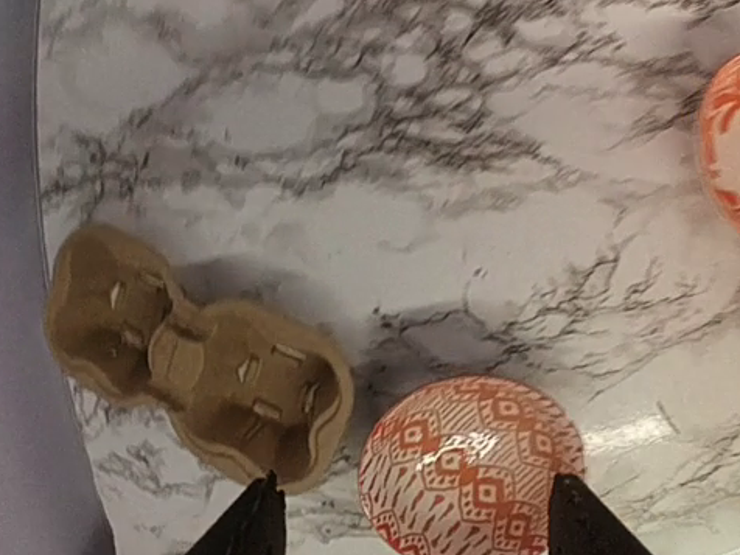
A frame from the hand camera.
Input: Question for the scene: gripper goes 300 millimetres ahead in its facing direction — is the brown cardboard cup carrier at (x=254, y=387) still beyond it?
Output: Nope
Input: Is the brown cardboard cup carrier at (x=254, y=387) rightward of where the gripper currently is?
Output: Nope
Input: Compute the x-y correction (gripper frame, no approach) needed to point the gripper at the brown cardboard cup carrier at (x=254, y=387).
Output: Left 100 millimetres, down 132 millimetres
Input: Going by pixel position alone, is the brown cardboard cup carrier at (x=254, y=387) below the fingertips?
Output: Nope
